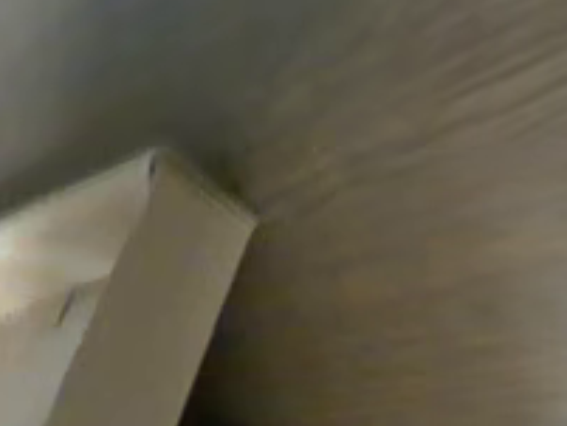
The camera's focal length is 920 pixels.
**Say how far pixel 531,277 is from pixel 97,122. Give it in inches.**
They're about 7.7 in apart.

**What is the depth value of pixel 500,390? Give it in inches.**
Maybe 10.0 in.

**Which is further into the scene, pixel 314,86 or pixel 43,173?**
Pixel 43,173, it's more distant.

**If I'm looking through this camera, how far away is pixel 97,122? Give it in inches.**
About 14.6 in.

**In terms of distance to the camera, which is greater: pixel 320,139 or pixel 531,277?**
Farther: pixel 320,139

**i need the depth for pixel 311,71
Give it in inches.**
Pixel 311,71 sits about 11.3 in away.

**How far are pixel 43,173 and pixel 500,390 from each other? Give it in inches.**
About 9.1 in apart.

